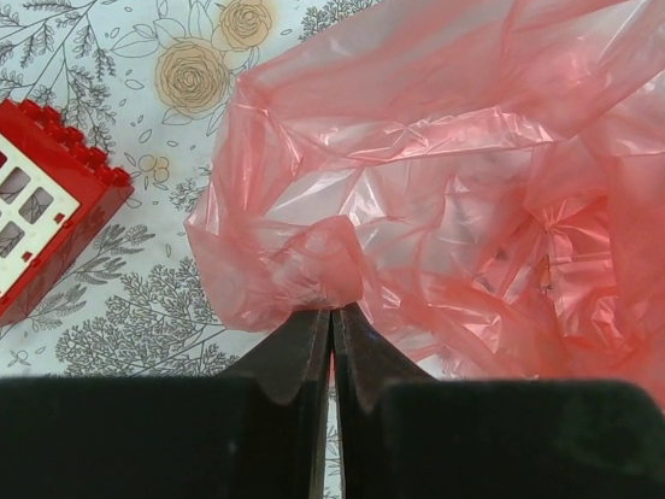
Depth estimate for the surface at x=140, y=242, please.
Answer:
258 mm
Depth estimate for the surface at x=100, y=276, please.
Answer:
260 mm
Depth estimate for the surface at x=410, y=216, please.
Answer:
234 mm
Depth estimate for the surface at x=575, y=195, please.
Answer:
237 mm
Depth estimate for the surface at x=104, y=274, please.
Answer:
260 mm
